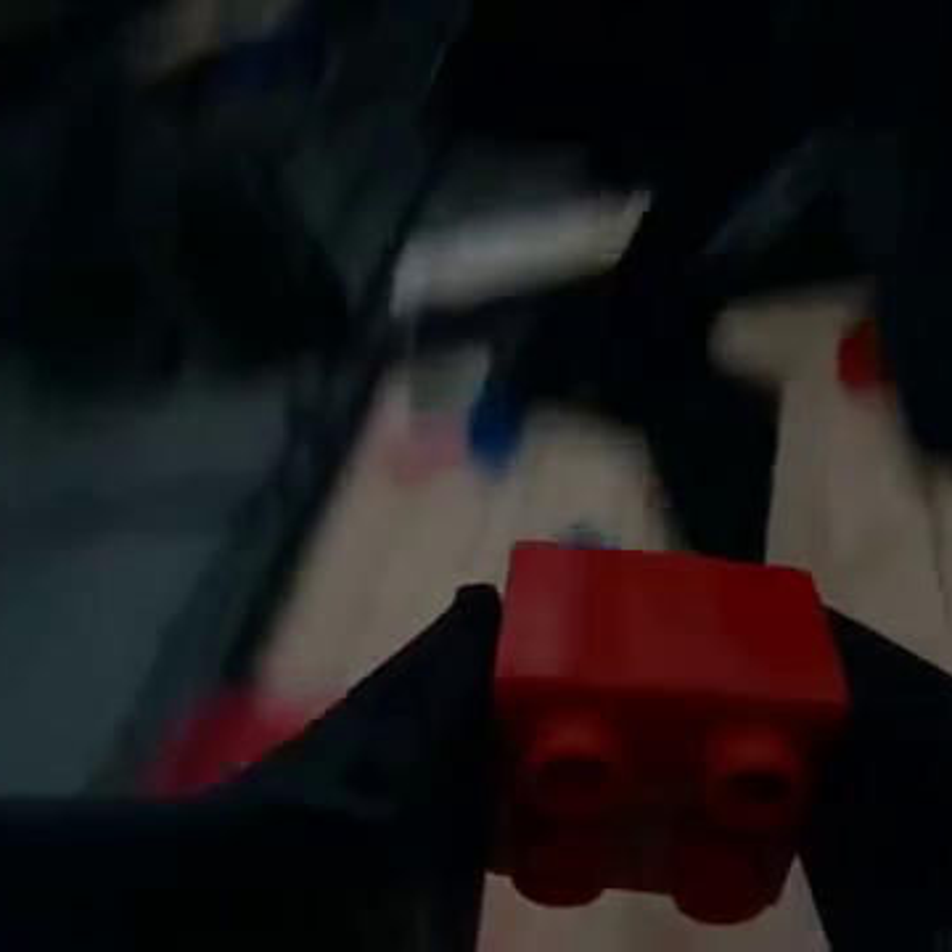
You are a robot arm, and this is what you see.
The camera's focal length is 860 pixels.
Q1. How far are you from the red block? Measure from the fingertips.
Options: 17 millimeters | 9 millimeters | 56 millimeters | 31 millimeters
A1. 31 millimeters

